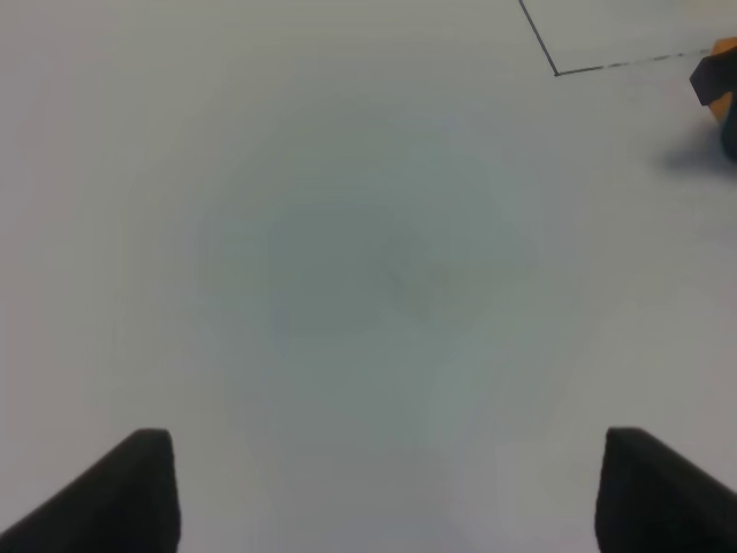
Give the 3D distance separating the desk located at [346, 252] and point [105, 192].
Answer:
17.0 centimetres
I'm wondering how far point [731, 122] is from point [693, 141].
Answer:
2.5 centimetres
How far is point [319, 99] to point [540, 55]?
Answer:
16.6 centimetres
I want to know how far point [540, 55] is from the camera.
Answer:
51.8 centimetres
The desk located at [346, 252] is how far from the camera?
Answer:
42.7 centimetres
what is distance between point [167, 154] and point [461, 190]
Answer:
20.2 centimetres
